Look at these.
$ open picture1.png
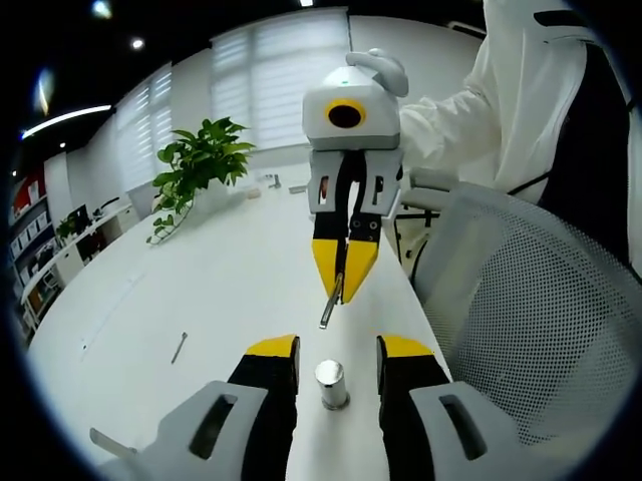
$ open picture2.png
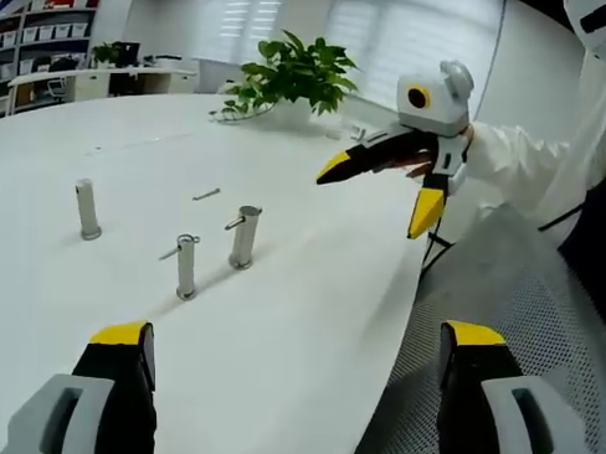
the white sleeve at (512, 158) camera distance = 24.2 cm
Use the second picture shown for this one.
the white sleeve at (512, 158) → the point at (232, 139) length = 59.7 cm
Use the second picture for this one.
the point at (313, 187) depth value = 50.1 cm
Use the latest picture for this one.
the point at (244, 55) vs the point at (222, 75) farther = the point at (244, 55)
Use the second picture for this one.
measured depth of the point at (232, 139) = 62.0 cm
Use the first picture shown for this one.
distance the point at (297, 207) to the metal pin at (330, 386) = 57.6 cm
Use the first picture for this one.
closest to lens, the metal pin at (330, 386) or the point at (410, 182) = the metal pin at (330, 386)
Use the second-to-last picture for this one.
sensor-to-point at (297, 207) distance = 64.3 cm
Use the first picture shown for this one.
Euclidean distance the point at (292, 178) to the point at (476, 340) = 113.3 cm
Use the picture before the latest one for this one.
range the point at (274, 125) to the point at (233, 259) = 207.4 cm
